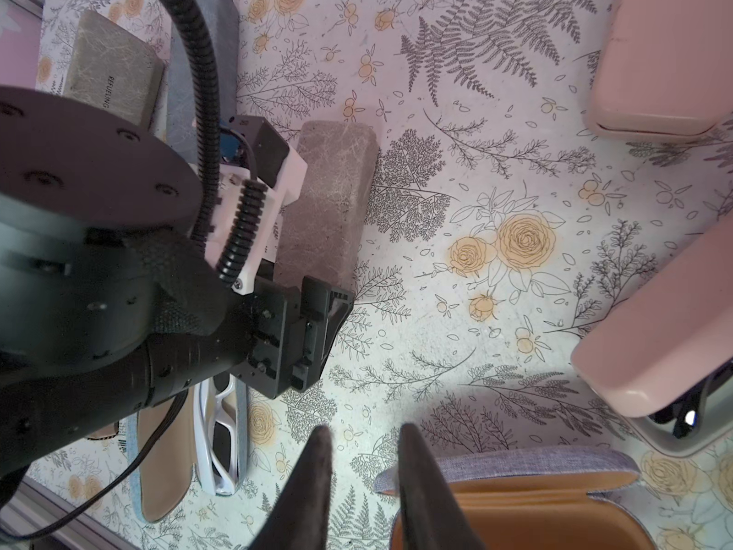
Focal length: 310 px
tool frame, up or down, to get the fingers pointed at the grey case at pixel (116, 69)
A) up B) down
A
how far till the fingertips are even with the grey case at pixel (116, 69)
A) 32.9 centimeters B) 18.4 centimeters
A
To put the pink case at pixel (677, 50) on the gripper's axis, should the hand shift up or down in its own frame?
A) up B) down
A
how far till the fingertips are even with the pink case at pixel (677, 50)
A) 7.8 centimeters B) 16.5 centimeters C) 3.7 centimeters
B
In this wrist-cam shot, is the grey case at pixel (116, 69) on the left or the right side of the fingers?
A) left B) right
A
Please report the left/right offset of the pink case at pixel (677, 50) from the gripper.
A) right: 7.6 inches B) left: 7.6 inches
A
